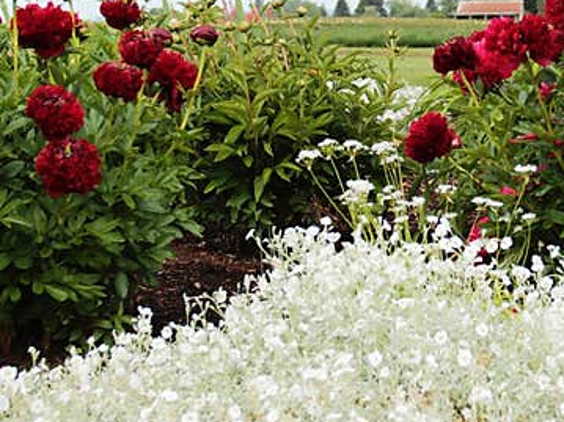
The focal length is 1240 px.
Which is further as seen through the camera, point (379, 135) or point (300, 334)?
point (379, 135)

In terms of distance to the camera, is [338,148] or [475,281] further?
[338,148]

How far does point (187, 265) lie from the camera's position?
5035 mm

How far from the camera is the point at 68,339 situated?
399 centimetres

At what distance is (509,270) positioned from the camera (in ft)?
13.9

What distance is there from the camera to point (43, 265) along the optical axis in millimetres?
3704

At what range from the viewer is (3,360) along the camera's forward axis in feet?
12.7

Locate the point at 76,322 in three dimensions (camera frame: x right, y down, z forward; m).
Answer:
(-0.64, 0.35, 3.97)

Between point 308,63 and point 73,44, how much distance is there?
122 cm

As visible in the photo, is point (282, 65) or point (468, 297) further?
point (282, 65)

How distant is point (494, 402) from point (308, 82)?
2.52 m

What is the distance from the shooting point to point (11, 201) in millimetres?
3650

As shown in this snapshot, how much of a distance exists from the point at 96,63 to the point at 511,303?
1.94 metres

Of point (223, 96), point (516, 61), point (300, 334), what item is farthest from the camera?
point (223, 96)

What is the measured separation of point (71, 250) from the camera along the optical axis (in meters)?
3.74

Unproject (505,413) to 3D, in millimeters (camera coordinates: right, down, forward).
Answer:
(506, 460, 2817)

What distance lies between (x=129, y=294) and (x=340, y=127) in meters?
1.22

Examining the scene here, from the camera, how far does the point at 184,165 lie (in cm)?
470

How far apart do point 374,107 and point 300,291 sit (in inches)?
75.7

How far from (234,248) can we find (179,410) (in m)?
2.42

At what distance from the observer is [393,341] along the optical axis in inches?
122

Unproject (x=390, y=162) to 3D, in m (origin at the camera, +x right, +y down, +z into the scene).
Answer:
(0.41, -0.18, 4.67)

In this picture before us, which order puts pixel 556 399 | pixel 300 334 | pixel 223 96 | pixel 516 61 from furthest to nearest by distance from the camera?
pixel 223 96 → pixel 516 61 → pixel 300 334 → pixel 556 399
